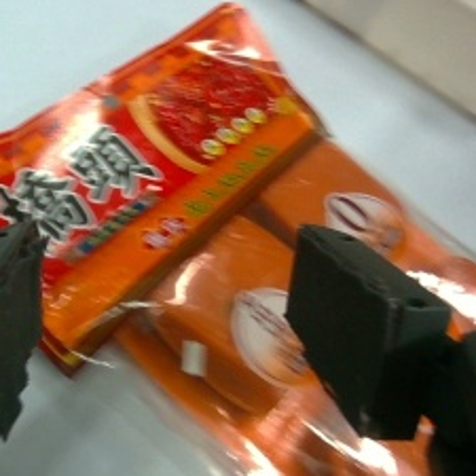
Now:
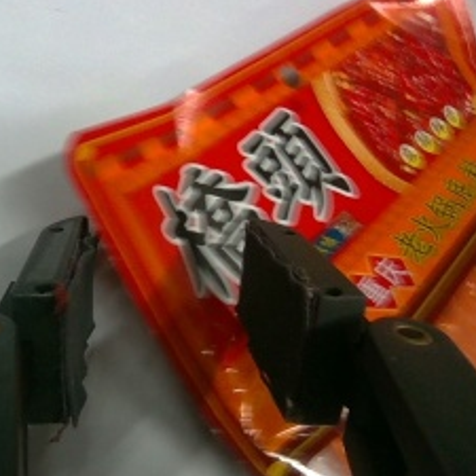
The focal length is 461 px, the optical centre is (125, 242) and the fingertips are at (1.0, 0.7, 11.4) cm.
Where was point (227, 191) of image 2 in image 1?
[51, 183]
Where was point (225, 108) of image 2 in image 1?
[54, 129]
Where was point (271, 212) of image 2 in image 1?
[86, 195]
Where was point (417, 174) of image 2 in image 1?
[216, 159]
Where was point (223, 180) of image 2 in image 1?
[48, 177]
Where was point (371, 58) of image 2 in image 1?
[179, 80]
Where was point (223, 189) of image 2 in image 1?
[48, 182]
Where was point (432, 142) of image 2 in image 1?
[232, 135]
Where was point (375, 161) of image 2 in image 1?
[179, 153]
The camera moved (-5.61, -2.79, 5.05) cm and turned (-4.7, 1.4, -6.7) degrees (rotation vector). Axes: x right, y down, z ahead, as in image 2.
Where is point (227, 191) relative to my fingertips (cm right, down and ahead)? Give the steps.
Same point in image 1: (51, 183)
Lens distortion: small
With the camera's turn undone = (51, 183) rotated by (4.7, -1.4, 6.7) degrees = (48, 135)
Parallax in x = 48 − 227 = -179 px
Pixels from centre = 48 − 125 = -77 px
Depth = (focal length × move right − pixels from centre × move ahead) ÷ parallax = (461 × (-5.61) − (-77) × 5.05) ÷ (-179) = (-2586.21 − (-388.85)) ÷ (-179) = -2197.36 ÷ (-179) = 12.3 cm
Right of the camera = (x − centre x) × depth ÷ focal length = (227 − 125) × 12.3 ÷ 461 = 2.7 cm
Down from the camera = (y − centre y) × depth ÷ focal length = (191 − 242) × 12.3 ÷ 461 = -1.4 cm
From the fingertips = (right, down, depth) − fingertips = (2.7, -1.4, 12.3) − (1.0, 0.7, 11.4) = (1.7, -2.1, 0.9) cm
Between the fingers? no
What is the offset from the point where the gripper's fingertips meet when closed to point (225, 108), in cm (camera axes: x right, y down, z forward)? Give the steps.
Same point in image 1: (54, 129)
Lens distortion: small
With the camera's turn undone = (54, 129) rotated by (4.7, -1.4, 6.7) degrees = (57, 79)
Parallax in x = 57 − 225 = -168 px
Pixels from centre = 57 − 125 = -68 px
Depth = (focal length × move right − pixels from centre × move ahead) ÷ parallax = (461 × (-5.61) − (-68) × 5.05) ÷ (-168) = (-2586.21 − (-343.4)) ÷ (-168) = -2242.81 ÷ (-168) = 13.4 cm
Right of the camera = (x − centre x) × depth ÷ focal length = (225 − 125) × 13.4 ÷ 461 = 2.9 cm
Down from the camera = (y − centre y) × depth ÷ focal length = (108 − 242) × 13.4 ÷ 461 = -3.9 cm
From the fingertips = (right, down, depth) − fingertips = (2.9, -3.9, 13.4) − (1.0, 0.7, 11.4) = (1.9, -4.6, 2.0) cm
Between the fingers? no
